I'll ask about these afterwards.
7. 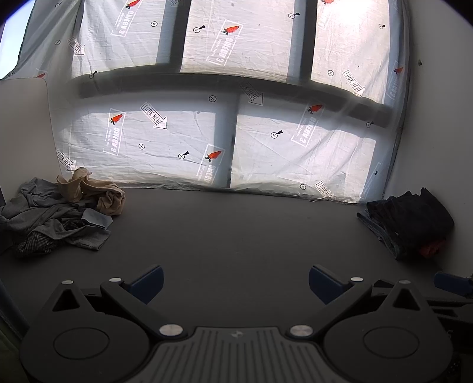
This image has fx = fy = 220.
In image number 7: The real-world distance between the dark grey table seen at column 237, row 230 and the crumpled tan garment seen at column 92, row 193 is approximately 55.5 centimetres.
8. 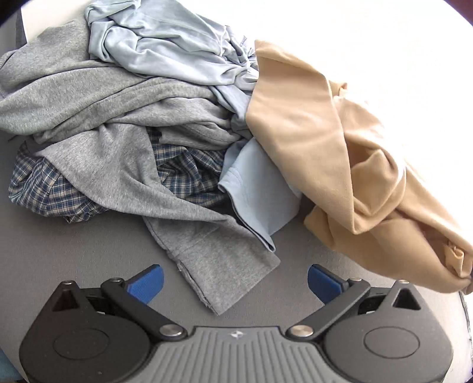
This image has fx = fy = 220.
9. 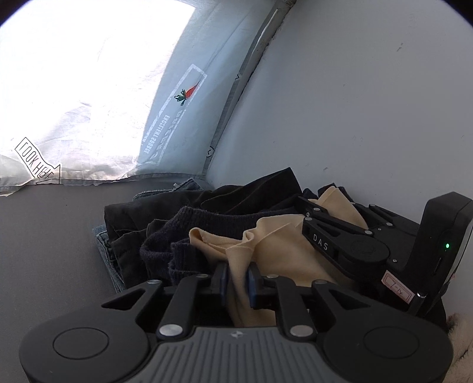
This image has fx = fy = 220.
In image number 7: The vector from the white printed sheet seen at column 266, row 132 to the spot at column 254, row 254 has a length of 52.6 centimetres.
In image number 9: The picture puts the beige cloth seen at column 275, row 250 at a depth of 15.0 centimetres.
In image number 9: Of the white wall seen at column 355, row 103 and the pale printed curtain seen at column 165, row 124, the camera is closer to the white wall.
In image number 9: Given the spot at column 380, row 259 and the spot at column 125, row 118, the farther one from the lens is the spot at column 125, row 118.
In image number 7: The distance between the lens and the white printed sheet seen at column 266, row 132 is 90.9 centimetres.
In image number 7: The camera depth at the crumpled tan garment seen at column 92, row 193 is 69.2 centimetres.
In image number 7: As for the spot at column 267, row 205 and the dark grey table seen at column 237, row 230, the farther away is the spot at column 267, row 205.
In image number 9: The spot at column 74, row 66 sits 23.9 centimetres from the camera.
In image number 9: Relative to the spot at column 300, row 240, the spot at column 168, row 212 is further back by 8.0 centimetres.
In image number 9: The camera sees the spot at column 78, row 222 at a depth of 29.2 centimetres.
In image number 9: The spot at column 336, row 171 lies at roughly 30.1 centimetres from the camera.
